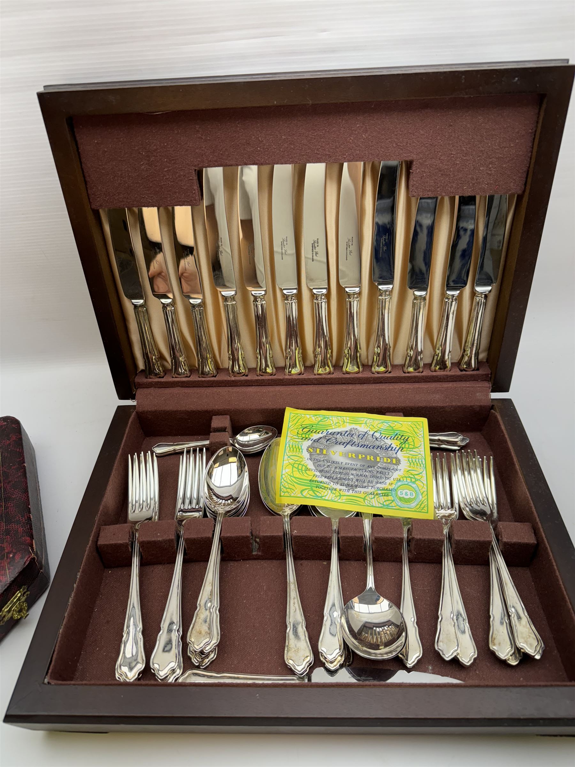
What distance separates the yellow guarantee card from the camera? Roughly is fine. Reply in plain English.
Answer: The yellow guarantee card sits about 681 millimetres away.
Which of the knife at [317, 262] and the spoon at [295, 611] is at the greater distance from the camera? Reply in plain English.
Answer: The more distant is the knife.
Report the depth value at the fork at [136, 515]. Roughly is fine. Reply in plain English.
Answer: I'd say 657 millimetres.
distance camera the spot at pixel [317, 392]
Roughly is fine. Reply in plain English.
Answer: Approximately 725 millimetres.
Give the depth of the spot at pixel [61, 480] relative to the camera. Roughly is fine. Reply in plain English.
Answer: Somewhere near 746 millimetres.
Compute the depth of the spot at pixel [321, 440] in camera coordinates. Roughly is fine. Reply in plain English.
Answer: Somewhere near 697 millimetres.
